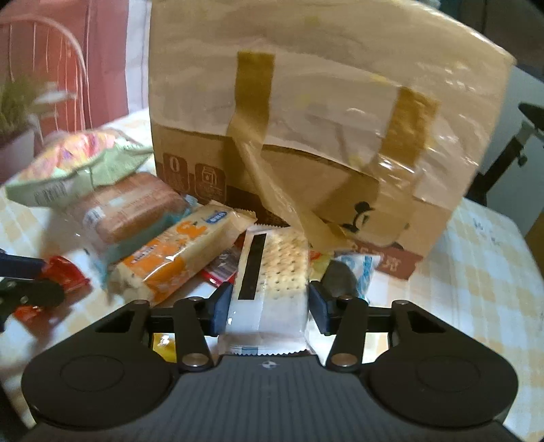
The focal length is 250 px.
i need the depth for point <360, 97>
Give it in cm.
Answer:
About 13.9 cm
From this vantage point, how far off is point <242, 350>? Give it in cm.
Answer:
About 11.0 cm
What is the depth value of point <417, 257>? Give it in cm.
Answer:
About 18.9 cm
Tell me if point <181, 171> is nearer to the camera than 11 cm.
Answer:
No
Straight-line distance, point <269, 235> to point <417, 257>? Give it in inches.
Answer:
About 5.1 in
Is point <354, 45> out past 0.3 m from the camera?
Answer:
No
